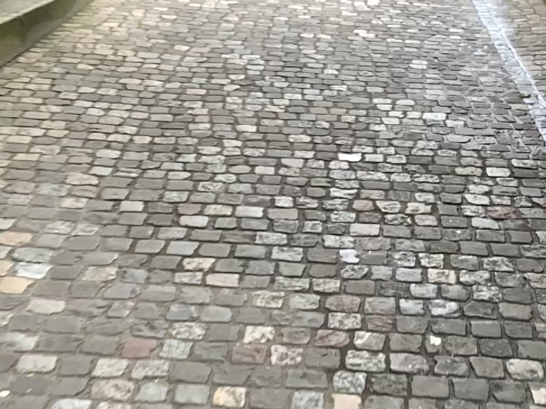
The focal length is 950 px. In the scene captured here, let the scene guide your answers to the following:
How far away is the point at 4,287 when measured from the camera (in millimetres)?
2796

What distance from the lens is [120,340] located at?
253 centimetres

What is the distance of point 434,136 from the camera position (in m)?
4.11

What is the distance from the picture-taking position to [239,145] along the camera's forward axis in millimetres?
3964

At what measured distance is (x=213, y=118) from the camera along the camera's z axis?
4270 mm

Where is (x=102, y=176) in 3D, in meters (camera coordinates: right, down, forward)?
(-0.63, -0.10, 3.61)

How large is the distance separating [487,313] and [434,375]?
39 centimetres

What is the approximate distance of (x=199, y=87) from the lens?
15.4 feet

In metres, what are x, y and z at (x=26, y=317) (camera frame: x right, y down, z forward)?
(-0.67, 0.31, 2.63)

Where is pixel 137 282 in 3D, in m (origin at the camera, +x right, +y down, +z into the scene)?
(-0.40, 0.23, 2.85)

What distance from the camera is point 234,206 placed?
338cm

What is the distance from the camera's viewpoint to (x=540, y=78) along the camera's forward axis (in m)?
4.92

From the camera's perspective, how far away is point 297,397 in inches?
90.0
